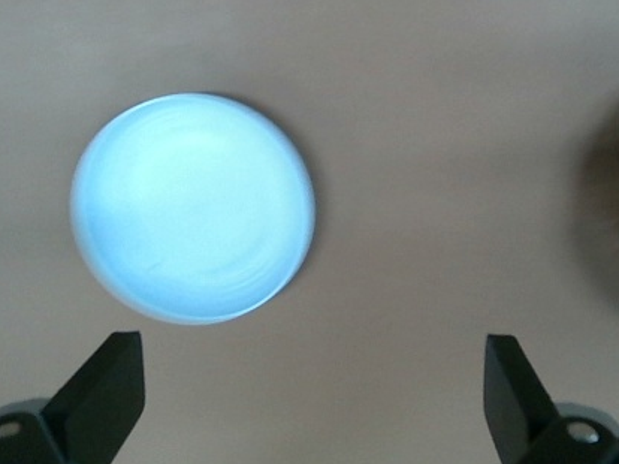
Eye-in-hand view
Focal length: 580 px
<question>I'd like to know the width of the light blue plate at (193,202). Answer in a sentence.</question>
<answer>The physical width of the light blue plate at (193,202) comes out to 0.205 m.</answer>
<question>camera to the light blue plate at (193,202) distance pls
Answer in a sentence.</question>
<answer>The camera is separated from the light blue plate at (193,202) by 0.509 m.</answer>
